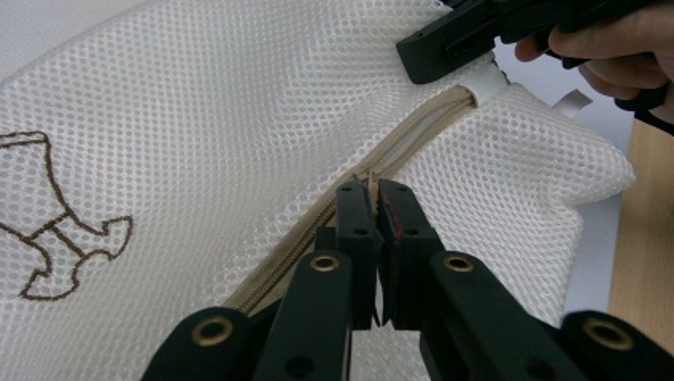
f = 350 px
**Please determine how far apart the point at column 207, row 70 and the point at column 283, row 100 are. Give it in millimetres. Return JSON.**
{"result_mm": 48}

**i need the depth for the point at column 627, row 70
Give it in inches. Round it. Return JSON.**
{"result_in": 7}

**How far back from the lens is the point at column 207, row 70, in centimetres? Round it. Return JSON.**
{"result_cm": 20}

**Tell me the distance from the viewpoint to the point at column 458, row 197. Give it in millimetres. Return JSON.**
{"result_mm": 155}

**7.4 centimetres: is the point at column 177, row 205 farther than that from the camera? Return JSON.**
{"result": true}

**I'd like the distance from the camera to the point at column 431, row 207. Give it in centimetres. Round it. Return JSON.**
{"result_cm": 14}

